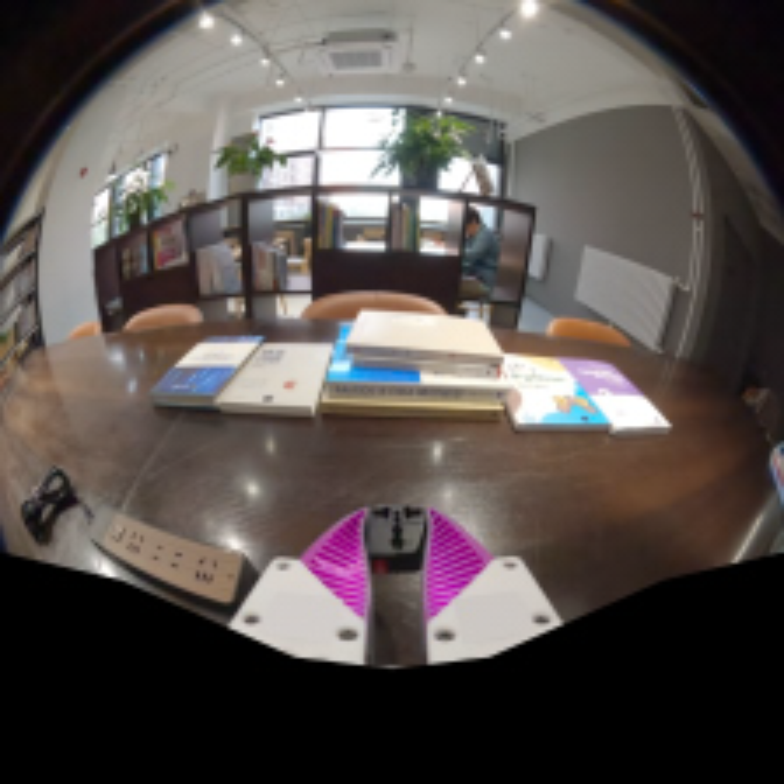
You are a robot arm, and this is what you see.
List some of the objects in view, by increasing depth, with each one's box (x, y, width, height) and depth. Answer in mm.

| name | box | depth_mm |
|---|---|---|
| book | [318, 388, 186, 32] | 438 |
| book | [326, 326, 185, 76] | 441 |
| book | [150, 336, 112, 74] | 450 |
| book | [560, 357, 112, 81] | 470 |
| book | [346, 308, 158, 60] | 482 |
| book | [217, 343, 115, 73] | 487 |
| book | [504, 354, 105, 76] | 503 |
| brown chair | [122, 304, 81, 28] | 812 |
| brown chair | [301, 290, 143, 28] | 842 |
| brown chair | [546, 318, 84, 28] | 888 |
| green potted plant | [371, 108, 105, 81] | 1218 |
| green potted plant | [214, 136, 73, 42] | 1350 |
| book | [154, 220, 35, 50] | 1485 |
| white radiator | [574, 245, 102, 105] | 2205 |
| white radiator | [528, 234, 22, 46] | 4089 |

